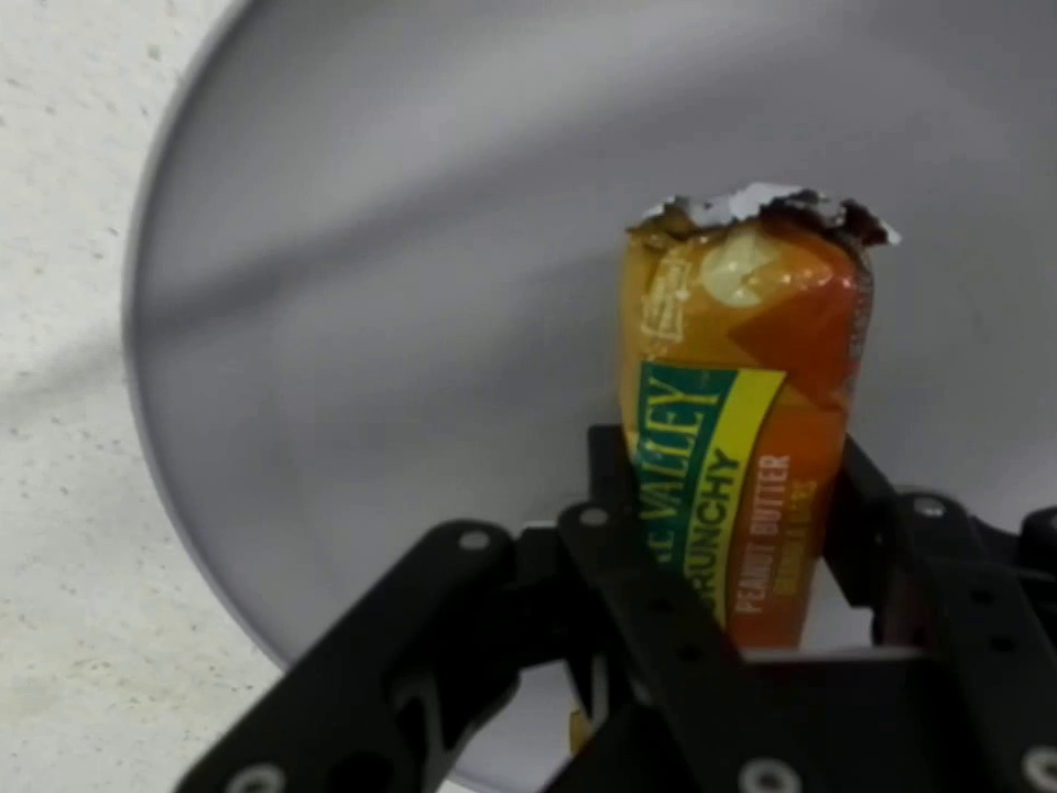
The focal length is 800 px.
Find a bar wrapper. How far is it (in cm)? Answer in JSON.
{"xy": [744, 268], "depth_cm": 12.6}
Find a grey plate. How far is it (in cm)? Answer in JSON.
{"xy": [422, 150], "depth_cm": 17.6}
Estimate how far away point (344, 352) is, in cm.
20.0
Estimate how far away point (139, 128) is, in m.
0.184
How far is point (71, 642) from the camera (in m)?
0.264
